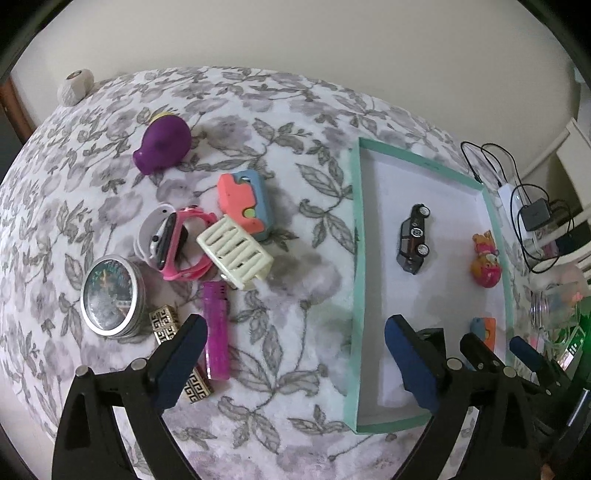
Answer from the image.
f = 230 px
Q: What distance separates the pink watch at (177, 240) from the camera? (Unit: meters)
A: 0.150 meters
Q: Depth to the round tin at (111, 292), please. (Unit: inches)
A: 5.5 inches
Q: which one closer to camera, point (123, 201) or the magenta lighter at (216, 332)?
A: The magenta lighter at (216, 332)
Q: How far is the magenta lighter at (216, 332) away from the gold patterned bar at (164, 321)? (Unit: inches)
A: 1.7 inches
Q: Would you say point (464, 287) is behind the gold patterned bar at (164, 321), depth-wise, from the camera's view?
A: Yep
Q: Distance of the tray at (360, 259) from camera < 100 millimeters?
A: Nope
